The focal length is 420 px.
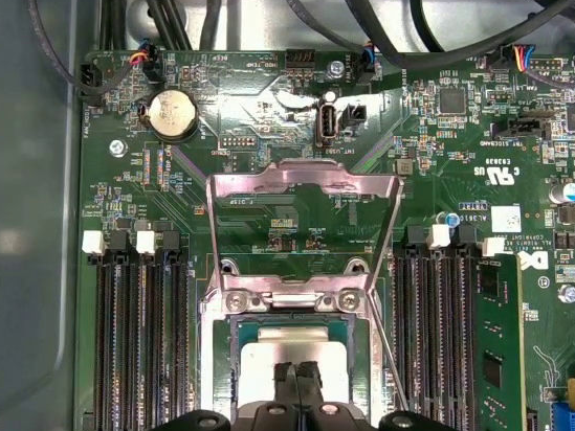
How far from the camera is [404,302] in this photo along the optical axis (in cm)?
18.0

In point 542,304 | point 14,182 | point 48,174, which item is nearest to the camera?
point 14,182

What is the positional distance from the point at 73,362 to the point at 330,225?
0.123 m

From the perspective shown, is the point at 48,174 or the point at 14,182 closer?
the point at 14,182

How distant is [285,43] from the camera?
0.198 m

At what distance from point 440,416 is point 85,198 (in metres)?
0.177

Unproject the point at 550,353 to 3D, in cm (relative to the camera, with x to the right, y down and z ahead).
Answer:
(11.5, 6.0, 18.5)

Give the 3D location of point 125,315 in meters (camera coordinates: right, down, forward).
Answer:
(-0.068, 0.042, 0.170)

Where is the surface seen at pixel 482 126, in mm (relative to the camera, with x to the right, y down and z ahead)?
(88, -40, 189)

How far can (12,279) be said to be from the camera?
5.18 inches

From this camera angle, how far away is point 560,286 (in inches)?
7.36

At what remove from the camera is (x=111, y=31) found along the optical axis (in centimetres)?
19.4

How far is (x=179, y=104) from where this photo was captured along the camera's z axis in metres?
0.174

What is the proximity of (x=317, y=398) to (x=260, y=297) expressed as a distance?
0.062 metres

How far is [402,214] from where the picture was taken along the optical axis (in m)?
0.184

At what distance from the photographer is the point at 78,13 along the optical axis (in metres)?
0.175

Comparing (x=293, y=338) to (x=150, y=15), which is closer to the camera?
(x=293, y=338)

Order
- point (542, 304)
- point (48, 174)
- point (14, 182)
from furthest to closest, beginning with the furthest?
point (542, 304)
point (48, 174)
point (14, 182)

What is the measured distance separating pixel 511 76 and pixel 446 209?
69mm

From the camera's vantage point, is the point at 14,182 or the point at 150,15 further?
the point at 150,15

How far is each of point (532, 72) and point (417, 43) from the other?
5.3cm

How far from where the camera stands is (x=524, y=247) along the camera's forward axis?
0.613 ft

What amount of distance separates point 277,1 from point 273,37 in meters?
0.018
